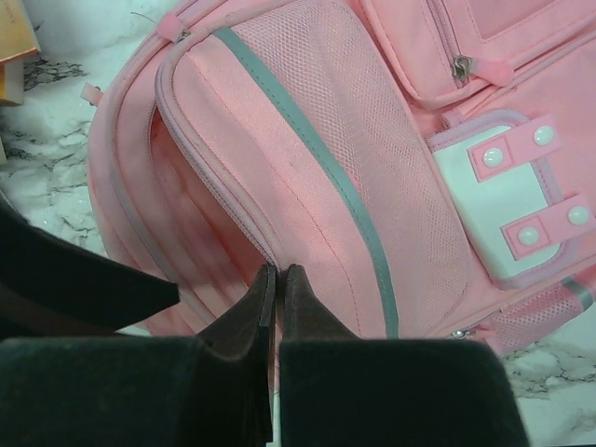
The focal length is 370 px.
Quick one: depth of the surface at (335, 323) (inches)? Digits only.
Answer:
3.4
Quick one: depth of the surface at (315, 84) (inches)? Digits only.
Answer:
5.6
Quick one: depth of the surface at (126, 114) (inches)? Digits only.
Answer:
6.7
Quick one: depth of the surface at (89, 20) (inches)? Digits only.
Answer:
12.8
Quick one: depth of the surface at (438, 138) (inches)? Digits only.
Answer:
6.6
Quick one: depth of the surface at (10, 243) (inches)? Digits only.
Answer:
6.1
